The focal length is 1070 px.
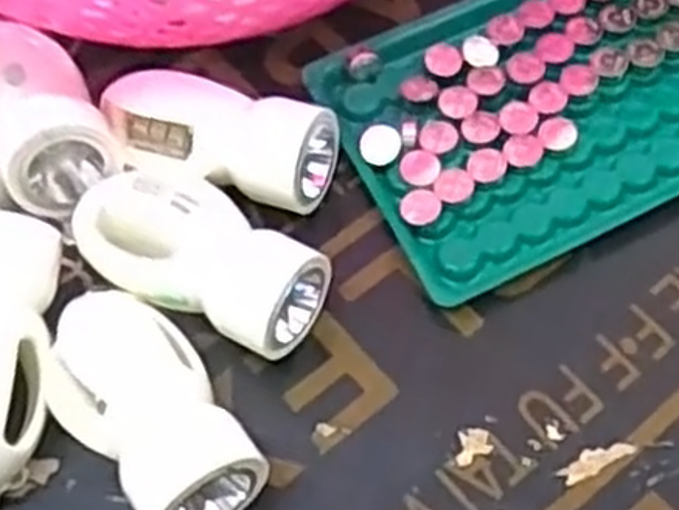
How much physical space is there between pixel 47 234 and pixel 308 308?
0.232ft

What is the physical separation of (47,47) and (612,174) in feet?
0.549

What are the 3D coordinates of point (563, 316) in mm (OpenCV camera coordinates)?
(60, 17, 284)

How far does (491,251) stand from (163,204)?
88 mm

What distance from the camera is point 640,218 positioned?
295 millimetres

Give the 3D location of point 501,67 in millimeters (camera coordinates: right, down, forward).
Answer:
(49, -56, 319)

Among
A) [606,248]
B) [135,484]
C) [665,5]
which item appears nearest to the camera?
[135,484]

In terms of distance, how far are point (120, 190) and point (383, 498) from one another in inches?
4.09

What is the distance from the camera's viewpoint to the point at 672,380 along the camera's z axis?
270 millimetres

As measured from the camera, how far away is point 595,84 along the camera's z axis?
312mm

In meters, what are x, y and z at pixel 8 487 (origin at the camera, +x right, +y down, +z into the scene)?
(-0.080, 0.057, 0.280)

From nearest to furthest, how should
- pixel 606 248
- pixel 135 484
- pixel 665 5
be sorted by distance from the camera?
pixel 135 484 → pixel 606 248 → pixel 665 5

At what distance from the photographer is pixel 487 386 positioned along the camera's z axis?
0.279 m

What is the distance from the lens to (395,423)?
0.910ft

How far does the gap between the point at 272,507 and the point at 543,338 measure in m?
0.082

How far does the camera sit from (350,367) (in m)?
0.285

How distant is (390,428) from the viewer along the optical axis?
10.91 inches

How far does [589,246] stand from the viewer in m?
0.293

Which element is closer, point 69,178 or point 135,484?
point 135,484

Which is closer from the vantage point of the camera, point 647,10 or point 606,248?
point 606,248

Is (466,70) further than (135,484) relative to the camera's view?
Yes

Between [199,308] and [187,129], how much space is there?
2.07 inches

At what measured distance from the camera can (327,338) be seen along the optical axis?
293mm
